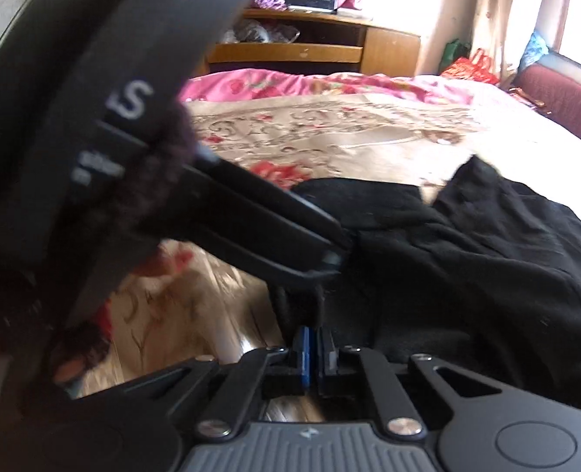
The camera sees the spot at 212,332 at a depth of 18.8 centimeters.
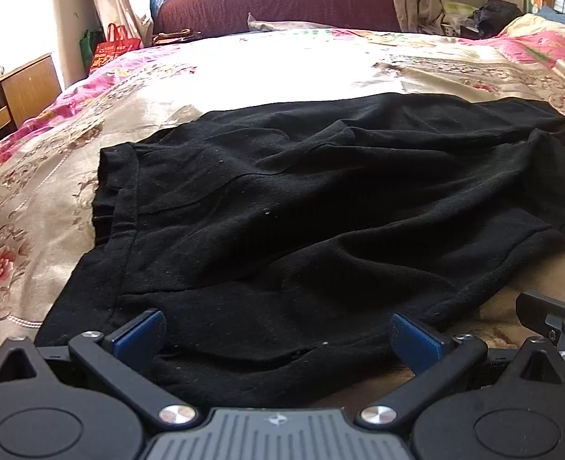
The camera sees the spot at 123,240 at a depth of 26.0 centimeters.
